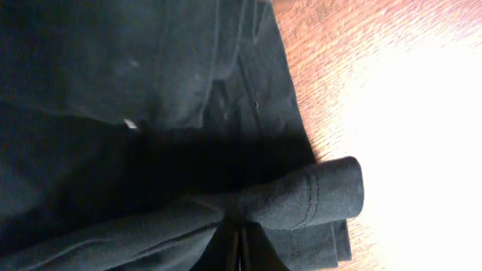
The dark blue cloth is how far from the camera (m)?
Roughly 0.14 metres from the viewpoint.
